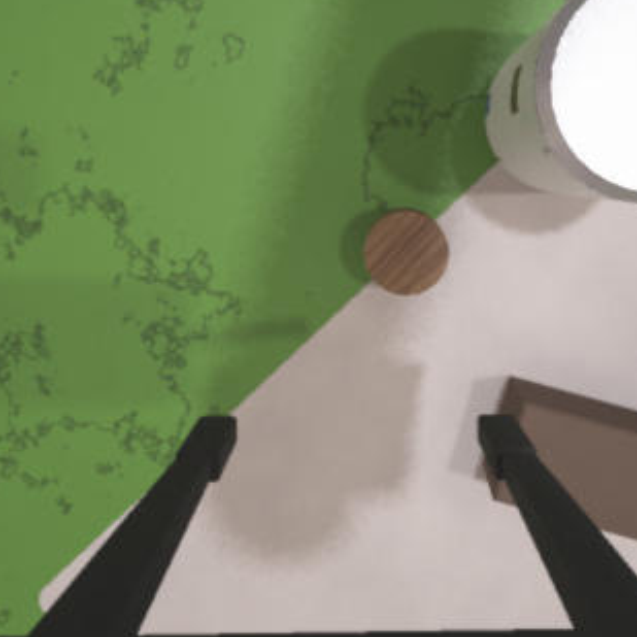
- Give the depth of the cylinder @ (407, 252) relative to the camera.
- Looks like 264 mm.
- What's the range from the camera to the block @ (621, 464)?
- Its depth is about 264 mm.
- Estimate the distance that separates the cylinder @ (407, 252) and the block @ (621, 464).
- They're about 136 mm apart.
- What's the camera's distance to the point at (95, 436)?
- Close to 336 mm.
- Report the depth value at the point at (349, 62).
- Roughly 268 mm.
- Say the depth of the point at (170, 73).
- The point at (170, 73) sits about 281 mm away.
- the point at (285, 271) further than 100 mm from cam
Answer yes or no.
- yes
- Is the point at (549, 464) nearer the camera than the point at (66, 576), or is it the reverse?
- The point at (549, 464), it seems.
